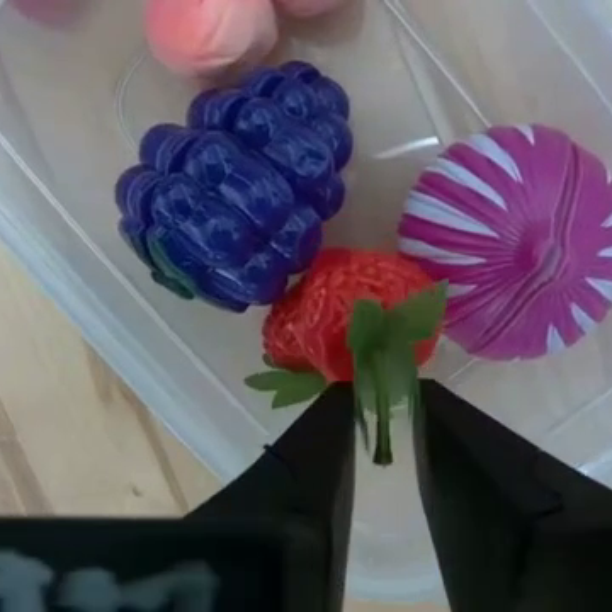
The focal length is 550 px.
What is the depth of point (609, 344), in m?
0.161
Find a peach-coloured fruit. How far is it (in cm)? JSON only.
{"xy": [209, 33], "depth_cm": 12.4}
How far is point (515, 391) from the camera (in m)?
0.166
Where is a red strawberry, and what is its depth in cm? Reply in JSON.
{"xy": [330, 320], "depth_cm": 12.0}
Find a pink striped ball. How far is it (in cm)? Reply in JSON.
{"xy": [522, 240], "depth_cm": 11.2}
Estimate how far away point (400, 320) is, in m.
0.113
